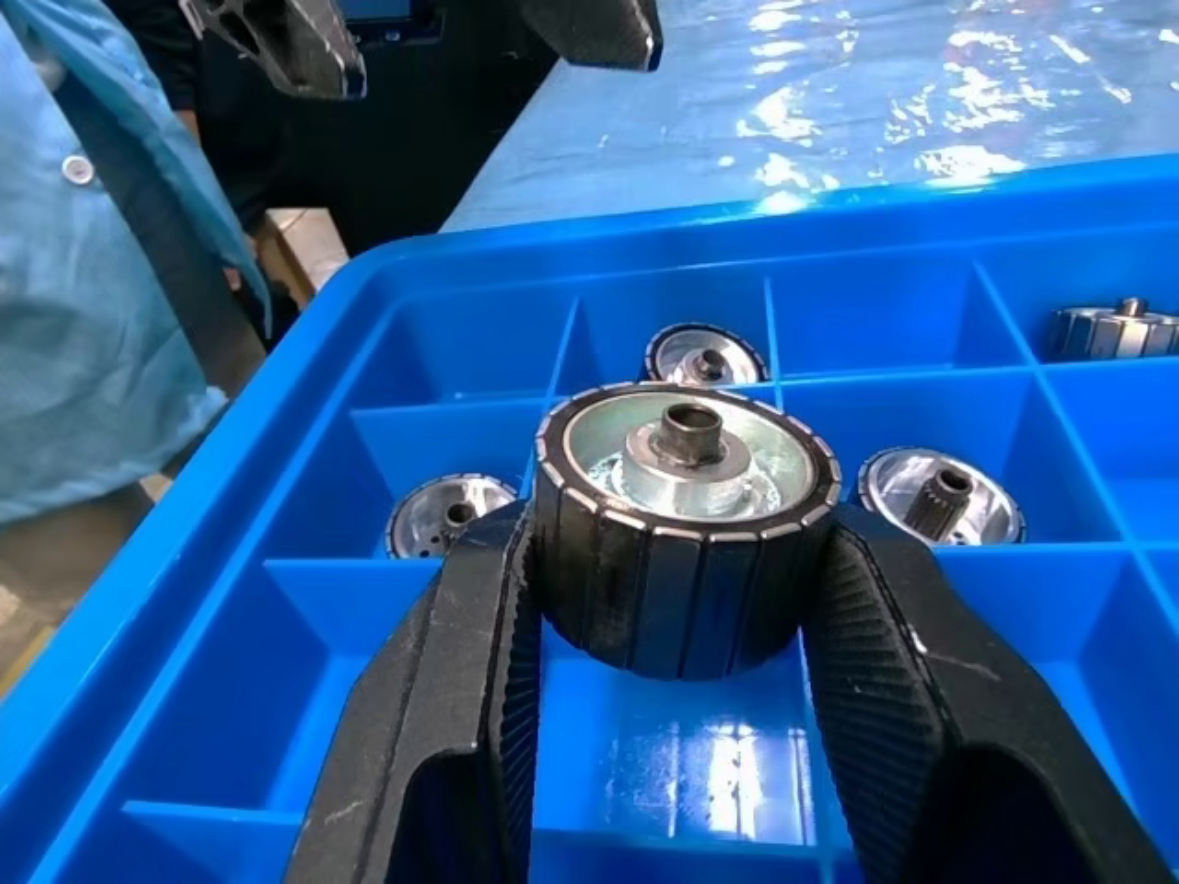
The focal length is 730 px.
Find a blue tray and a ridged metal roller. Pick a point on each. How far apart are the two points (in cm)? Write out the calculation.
Blue tray: at (166, 735), depth ≈ 11.7 cm
Ridged metal roller: at (686, 498), depth ≈ 7.9 cm
Offset across the image ≈ 8.9 cm
Depth offset = 11.7 - 7.9 = 3.8 cm
Distance = √(offset across the image² + depth offset²) = √(8.9² + 3.8²) = 9.7 cm
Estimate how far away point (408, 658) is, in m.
0.067
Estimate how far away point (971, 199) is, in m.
0.171
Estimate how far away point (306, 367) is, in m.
0.172
